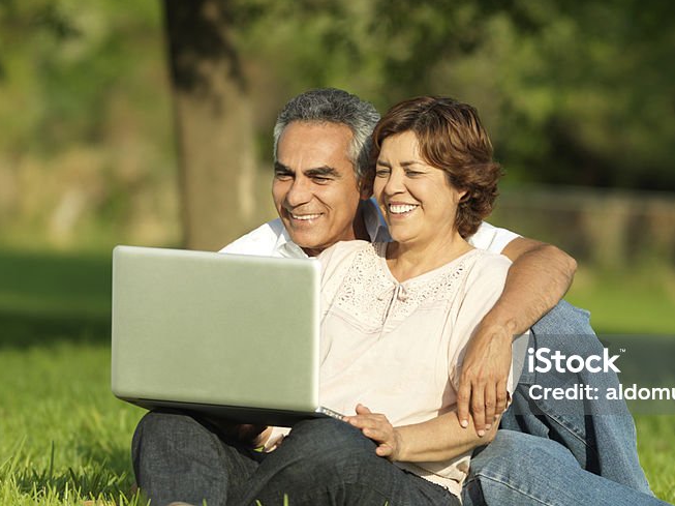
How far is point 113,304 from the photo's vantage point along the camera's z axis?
437 centimetres

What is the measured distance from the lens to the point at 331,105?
510 centimetres

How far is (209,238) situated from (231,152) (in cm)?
70

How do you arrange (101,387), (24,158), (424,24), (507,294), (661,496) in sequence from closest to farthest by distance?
(507,294)
(661,496)
(101,387)
(424,24)
(24,158)

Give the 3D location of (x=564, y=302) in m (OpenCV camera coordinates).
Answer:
(0.70, 0.15, 4.82)

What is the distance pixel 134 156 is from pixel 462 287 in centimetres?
3228

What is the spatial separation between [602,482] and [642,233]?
87.4ft

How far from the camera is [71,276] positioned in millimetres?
27159

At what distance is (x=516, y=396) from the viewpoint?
490 cm

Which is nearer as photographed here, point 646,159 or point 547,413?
point 547,413

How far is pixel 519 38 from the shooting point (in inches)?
549

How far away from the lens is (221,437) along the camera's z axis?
481cm

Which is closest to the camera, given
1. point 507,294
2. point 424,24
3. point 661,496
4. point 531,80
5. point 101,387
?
point 507,294

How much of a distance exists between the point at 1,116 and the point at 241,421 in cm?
3309

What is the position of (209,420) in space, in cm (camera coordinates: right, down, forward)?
(-38, 50, 471)

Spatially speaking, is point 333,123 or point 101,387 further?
point 101,387

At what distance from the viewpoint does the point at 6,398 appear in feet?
27.9

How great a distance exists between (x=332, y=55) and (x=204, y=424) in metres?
10.8

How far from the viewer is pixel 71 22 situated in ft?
48.6

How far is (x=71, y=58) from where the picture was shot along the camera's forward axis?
40283 mm

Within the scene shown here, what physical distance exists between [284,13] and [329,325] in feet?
33.7

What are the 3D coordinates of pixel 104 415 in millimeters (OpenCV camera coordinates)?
(-1103, 770, 7560)

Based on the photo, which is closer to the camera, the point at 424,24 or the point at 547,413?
the point at 547,413
